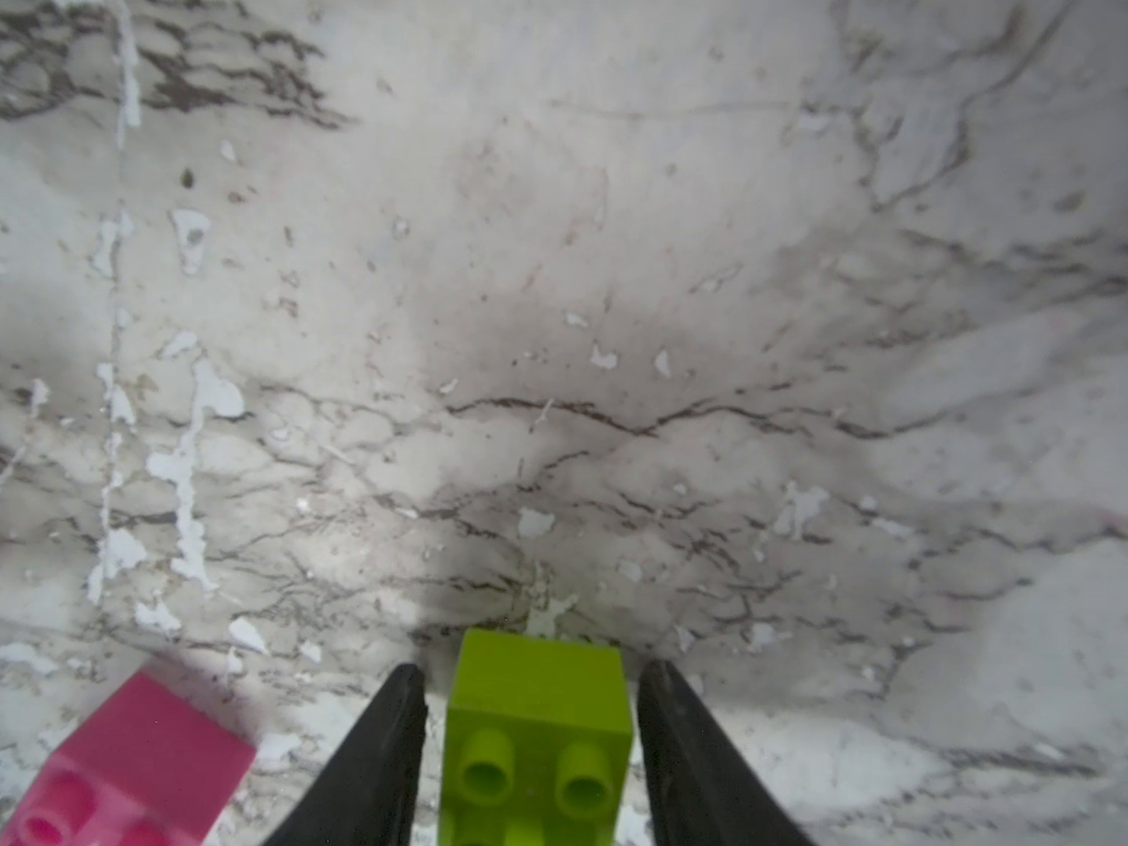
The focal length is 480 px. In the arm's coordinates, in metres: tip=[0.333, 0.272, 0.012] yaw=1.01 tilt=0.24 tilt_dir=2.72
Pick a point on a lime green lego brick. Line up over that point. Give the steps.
Lime green lego brick: at (538, 711)
Where the gripper would land: (523, 696)
Gap right in the picture ≈ 0.003 m
Gap up in the picture ≈ 0.015 m (measured parallel to the ground, though from here the point appears below the landing spot)
Picture right, in the arm's axes = (cos(yaw), sin(yaw)) = (cos(1.01), sin(1.01)) = (0.532, 0.847)
Picture up, in the arm's axes = (-sin(yaw), cos(yaw)) = (-0.847, 0.532)
Move = gap right × picture right + gap up × picture up = 0.003 × (0.532, 0.847) + 0.015 × (-0.847, 0.532) = (-0.011, 0.011) m
New position = tip + move = (0.333, 0.272) + (-0.011, 0.011) = (0.322, 0.283) m
Length of the move = √((-0.011)² + 0.011²) = 0.016 m
Lined up already (within 0.02 m)? 0.016 < 0.02, so yes
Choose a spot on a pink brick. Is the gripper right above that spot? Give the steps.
Pink brick: at (136, 782)
Where the gripper would land: (523, 696)
Gap right in the picture ≈ -0.074 m
Gap up in the picture ≈ -0.012 m
Picture right, in the arm's axes = (cos(yaw), sin(yaw)) = (cos(1.01), sin(1.01)) = (0.532, 0.847)
Picture up, in the arm's axes = (-sin(yaw), cos(yaw)) = (-0.847, 0.532)
Move = gap right × picture right + gap up × picture up = -0.074 × (0.532, 0.847) + (-0.012) × (-0.847, 0.532) = (-0.029, -0.069) m
New position = tip + move = (0.333, 0.272) + (-0.029, -0.069) = (0.304, 0.203) m
Length of the move = √((-0.029)² + (-0.069)²) = 0.075 m
Lined up (within 0.02 m)? 0.075 ≥ 0.02, so no
